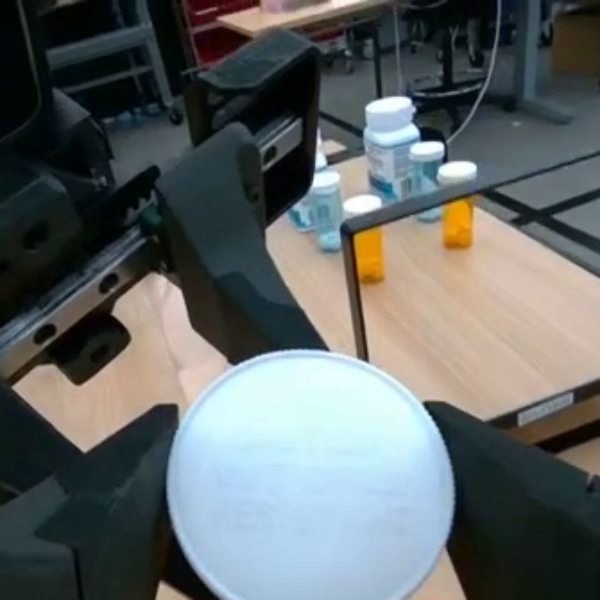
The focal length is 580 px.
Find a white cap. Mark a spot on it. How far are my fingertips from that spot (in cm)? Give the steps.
Where the fingertips would meet: pixel (297, 424), depth ≈ 10.9 cm
White cap: pixel (201, 511), depth ≈ 8.9 cm
Forward = object depth - fingertip depth = 8.9 - 10.9 = -2.0 cm
Right of the fingertips ≈ -1.7 cm
Down from the fingertips ≈ 1.0 cm
Straight-line distance = √(forward² + right² + down²) = √((-2.0)² + (-1.7)² + 1.0²) = 2.8 cm
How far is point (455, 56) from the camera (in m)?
3.423
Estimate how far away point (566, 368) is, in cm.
32.2
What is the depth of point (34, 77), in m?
0.120
